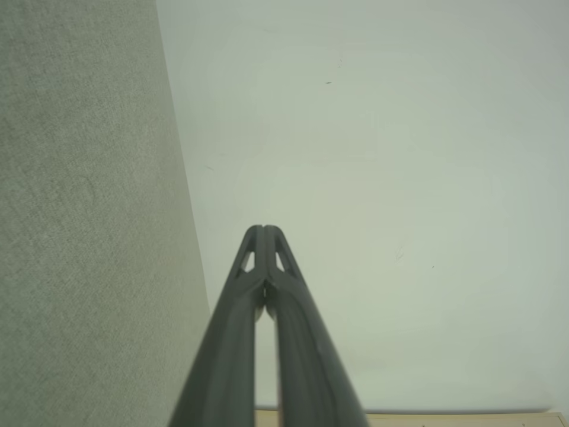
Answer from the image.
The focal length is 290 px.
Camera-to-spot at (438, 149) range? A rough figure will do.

57 cm.

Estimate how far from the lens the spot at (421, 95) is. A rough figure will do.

53 cm.

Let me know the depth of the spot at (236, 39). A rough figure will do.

50 cm.

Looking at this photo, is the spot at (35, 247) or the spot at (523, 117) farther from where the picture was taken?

The spot at (523, 117).

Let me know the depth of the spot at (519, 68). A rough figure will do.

51 cm.

